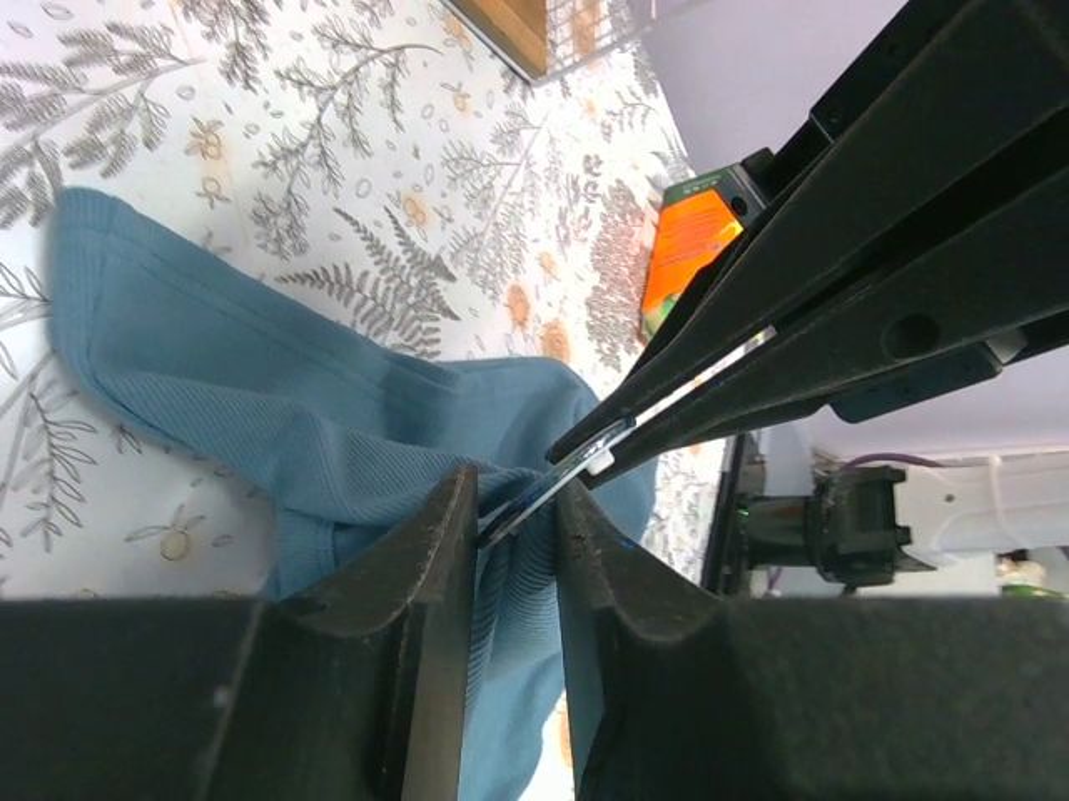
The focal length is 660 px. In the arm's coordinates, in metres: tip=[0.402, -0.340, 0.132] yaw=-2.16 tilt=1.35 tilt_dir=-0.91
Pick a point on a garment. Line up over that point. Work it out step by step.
Garment: at (209, 362)
Where the gripper would land: (297, 514)
Error right in the picture ≈ -0.023 m
Error up in the picture ≈ 0.046 m
Picture right, in the arm's axes = (cos(yaw), sin(yaw)) = (cos(-2.16), sin(-2.16)) = (-0.556, -0.831)
Picture up, in the arm's axes = (-sin(yaw), cos(yaw)) = (0.831, -0.556)
Move = error right · picture right + error up · picture up = -0.023 · (-0.556, -0.831) + 0.046 · (0.831, -0.556) = (0.051, -0.006) m
Goal = tip + move = (0.402, -0.340) + (0.051, -0.006) = (0.453, -0.346) m
Distance to move = √(0.051² + (-0.006)²) = 0.051 m
Lined up to begin with (within 0.02 m)? 0.051 ≥ 0.02, so no
